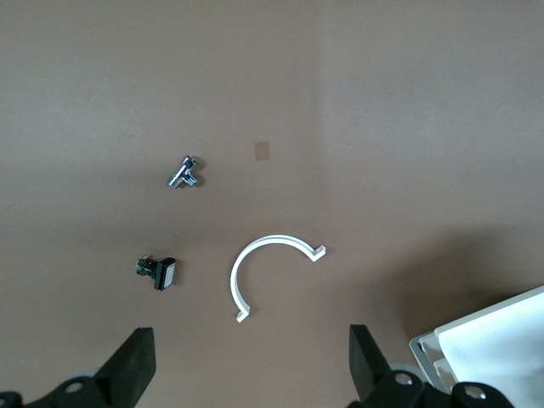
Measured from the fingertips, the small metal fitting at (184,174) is 41 centimetres away.
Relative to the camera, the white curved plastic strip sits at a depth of 55 centimetres.
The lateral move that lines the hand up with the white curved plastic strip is 8 centimetres to the right.
